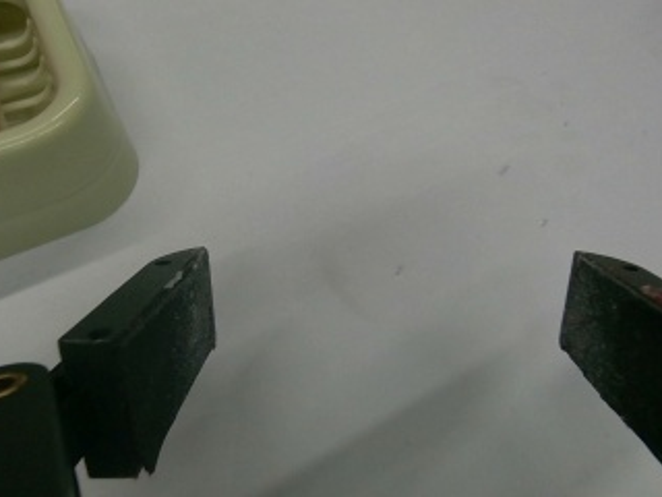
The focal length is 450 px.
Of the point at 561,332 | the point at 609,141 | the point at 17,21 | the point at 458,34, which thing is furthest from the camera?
the point at 458,34

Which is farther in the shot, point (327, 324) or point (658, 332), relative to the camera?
point (327, 324)

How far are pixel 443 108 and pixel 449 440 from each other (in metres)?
0.11

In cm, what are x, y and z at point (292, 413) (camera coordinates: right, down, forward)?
(-0.9, 3.9, 10.7)

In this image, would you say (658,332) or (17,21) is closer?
(658,332)

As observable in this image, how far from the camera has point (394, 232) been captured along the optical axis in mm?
133

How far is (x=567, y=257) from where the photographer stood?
13.4 cm

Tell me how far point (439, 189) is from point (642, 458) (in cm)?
8.9

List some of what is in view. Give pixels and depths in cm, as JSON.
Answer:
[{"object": "tray", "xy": [9, 187], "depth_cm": 10.6}]

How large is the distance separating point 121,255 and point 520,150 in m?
0.13

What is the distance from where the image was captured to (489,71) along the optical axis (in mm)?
171

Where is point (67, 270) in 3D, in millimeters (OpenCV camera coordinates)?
(-70, 6, 120)

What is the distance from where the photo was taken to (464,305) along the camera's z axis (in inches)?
4.87

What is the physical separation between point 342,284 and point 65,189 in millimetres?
75

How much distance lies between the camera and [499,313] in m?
0.12

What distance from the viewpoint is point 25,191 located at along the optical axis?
0.357 ft

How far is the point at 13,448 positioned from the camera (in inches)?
1.99

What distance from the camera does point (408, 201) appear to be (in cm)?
13.9
